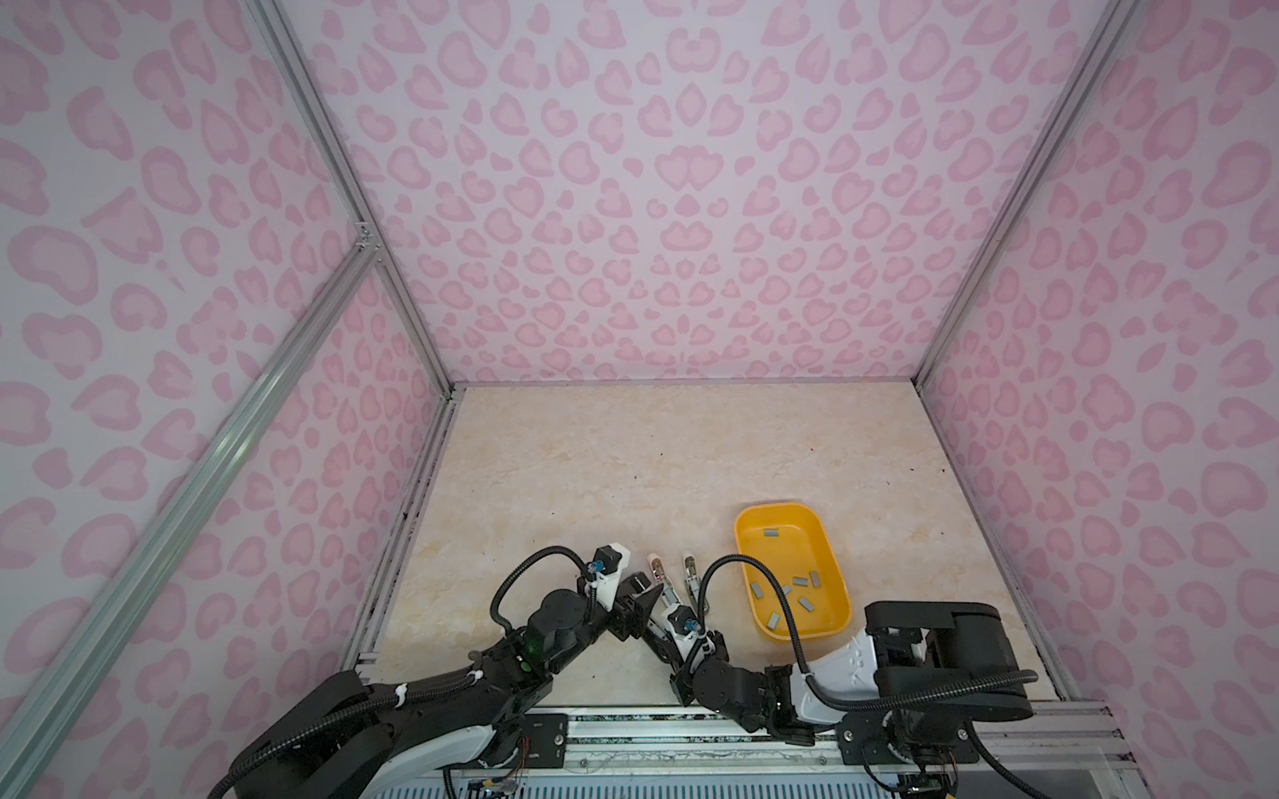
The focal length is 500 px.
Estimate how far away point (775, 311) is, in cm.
111.9
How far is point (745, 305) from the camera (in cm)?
110.9
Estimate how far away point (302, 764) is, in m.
0.44
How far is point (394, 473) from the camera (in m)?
1.06
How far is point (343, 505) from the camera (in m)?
0.90
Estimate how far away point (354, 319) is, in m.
0.93
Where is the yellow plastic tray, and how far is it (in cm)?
(792, 540), 96.2 cm
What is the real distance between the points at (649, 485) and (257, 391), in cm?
66.6
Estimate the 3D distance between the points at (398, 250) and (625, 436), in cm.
59.7
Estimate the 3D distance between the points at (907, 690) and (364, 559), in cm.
93.8
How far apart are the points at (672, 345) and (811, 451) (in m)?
0.40
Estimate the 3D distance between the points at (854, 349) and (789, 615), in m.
0.77
